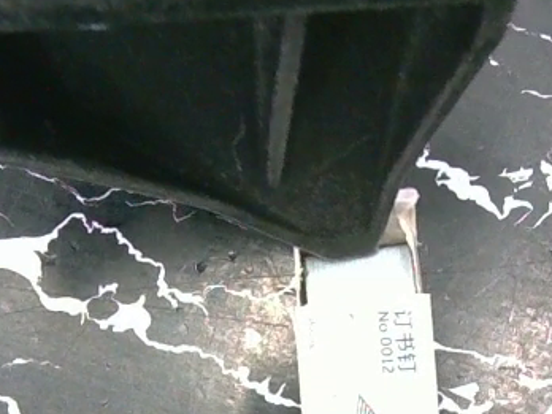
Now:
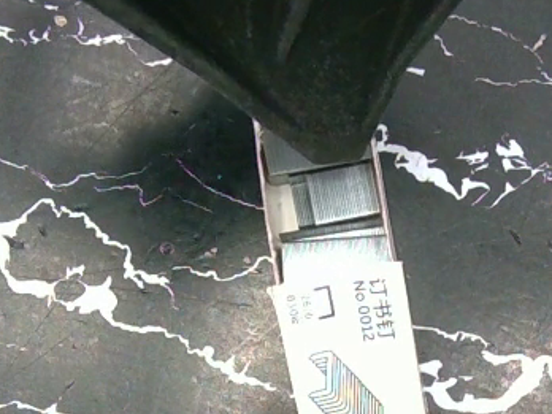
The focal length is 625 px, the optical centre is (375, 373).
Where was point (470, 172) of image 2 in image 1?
[513, 190]
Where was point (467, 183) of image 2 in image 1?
[509, 202]
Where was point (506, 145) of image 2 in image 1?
[551, 162]
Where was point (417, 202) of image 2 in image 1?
[458, 221]
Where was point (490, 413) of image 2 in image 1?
out of view
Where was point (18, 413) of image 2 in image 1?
out of view
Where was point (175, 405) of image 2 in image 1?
out of view
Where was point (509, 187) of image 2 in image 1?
out of view
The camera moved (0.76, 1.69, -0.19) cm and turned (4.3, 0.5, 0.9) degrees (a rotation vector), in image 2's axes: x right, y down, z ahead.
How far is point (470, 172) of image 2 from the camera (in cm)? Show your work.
Same point in image 1: (513, 190)
Lens distortion: small
With the camera's turn undone = (513, 190) rotated by (-4.3, -0.5, -0.9) degrees = (502, 238)
Shift in y = 238 - 172 = 66 px
Pixels from centre = 238 - 373 = -135 px
Depth = (focal length · move down - pixels from centre · move ahead) / shift = (625 · 1.69 - (-135) · (-0.19)) / 66 = (1056.25 - 25.65) / 66 = 1030.6 / 66 = 15.6 cm
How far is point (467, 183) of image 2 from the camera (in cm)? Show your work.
Same point in image 1: (509, 202)
Lens distortion: small
With the camera's turn undone = (509, 202) rotated by (-4.3, -0.5, -0.9) degrees = (499, 250)
Shift in y = 250 - 183 = 67 px
Pixels from centre = 250 - 373 = -123 px
Depth = (focal length · move down - pixels from centre · move ahead) / shift = (625 · 1.69 - (-123) · (-0.19)) / 67 = (1056.25 - 23.37) / 67 = 1032.88 / 67 = 15.4 cm
